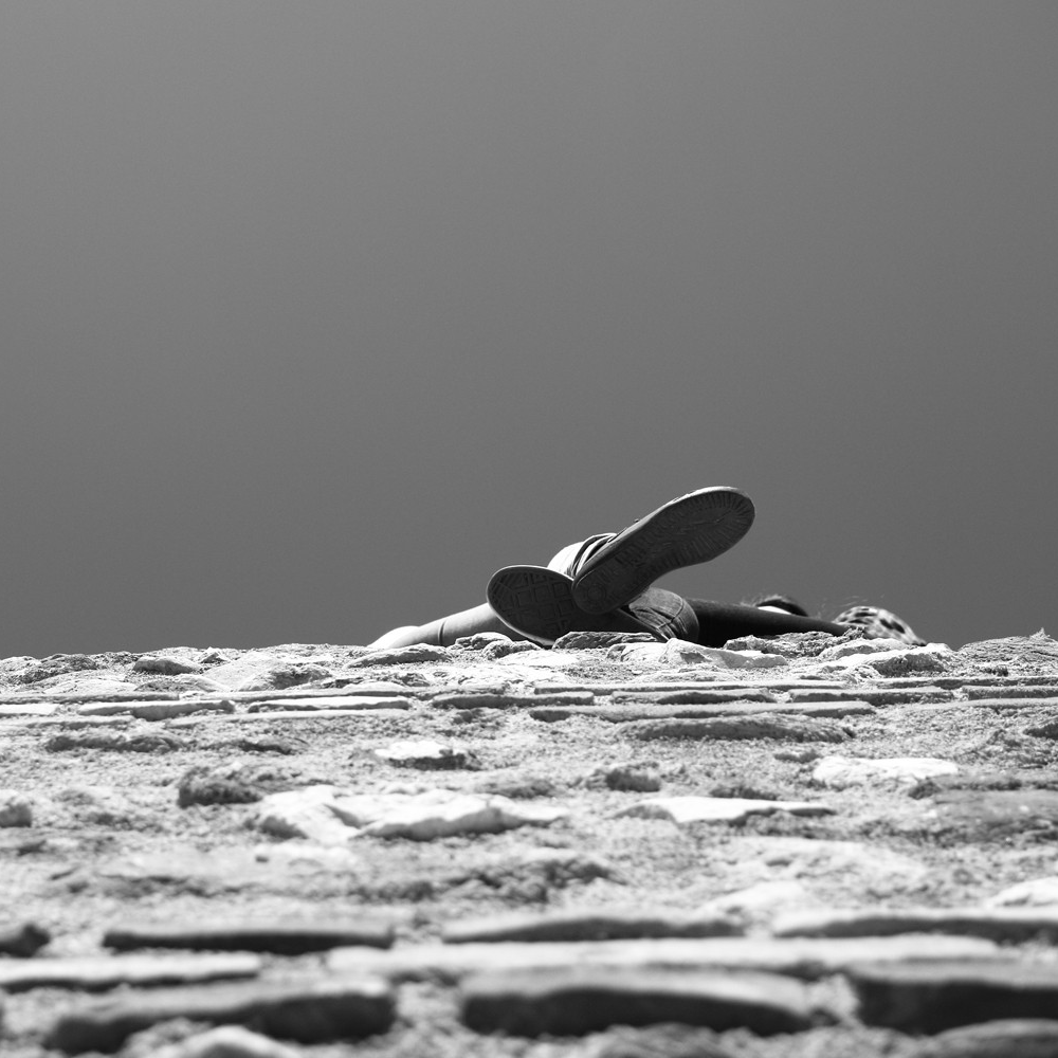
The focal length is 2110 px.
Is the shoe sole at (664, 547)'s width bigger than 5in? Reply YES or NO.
NO

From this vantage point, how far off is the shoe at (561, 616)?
approximately 284.2cm

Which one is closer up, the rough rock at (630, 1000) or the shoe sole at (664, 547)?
the rough rock

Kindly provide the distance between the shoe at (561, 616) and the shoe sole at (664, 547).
approximately 17.1cm

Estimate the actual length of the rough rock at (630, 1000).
approximately 19.4cm

